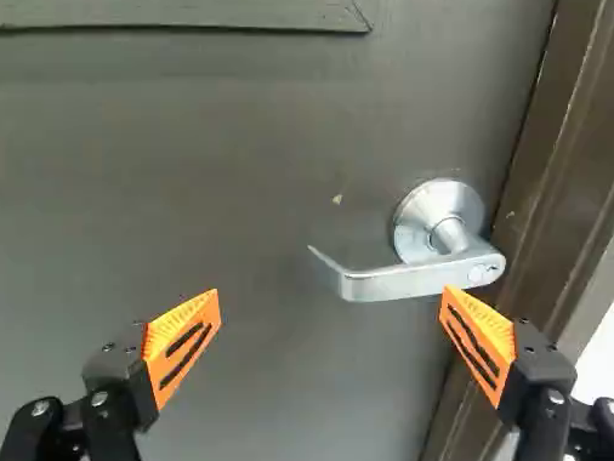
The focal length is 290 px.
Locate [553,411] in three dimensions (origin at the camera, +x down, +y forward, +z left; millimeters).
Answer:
(62, 93, -85)

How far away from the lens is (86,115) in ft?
0.661

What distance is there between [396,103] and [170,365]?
218mm

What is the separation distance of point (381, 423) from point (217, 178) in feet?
1.285

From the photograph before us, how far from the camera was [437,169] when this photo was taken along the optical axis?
239mm

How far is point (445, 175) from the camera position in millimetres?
242

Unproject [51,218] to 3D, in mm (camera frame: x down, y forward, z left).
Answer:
(-9, 229, 192)

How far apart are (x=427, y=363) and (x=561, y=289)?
18.8cm

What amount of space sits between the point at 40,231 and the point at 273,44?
0.222 m

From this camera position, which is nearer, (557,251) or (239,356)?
(557,251)

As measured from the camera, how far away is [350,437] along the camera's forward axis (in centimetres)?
39.9

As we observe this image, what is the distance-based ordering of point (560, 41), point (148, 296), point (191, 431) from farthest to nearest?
point (191, 431) > point (148, 296) > point (560, 41)

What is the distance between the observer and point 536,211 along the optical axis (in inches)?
8.92

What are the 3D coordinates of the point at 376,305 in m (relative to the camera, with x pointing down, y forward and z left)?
(0.078, 0.298, -0.072)

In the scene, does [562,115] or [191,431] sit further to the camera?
[191,431]

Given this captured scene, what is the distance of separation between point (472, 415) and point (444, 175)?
29.5 cm

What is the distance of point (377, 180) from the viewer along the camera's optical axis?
0.239 m

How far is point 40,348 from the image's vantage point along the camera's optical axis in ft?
0.924

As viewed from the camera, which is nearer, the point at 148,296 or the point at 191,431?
the point at 148,296

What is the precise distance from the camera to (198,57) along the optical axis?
0.192 m

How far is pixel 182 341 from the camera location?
0.483 ft

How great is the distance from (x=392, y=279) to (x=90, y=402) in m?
0.162

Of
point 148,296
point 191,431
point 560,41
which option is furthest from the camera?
point 191,431
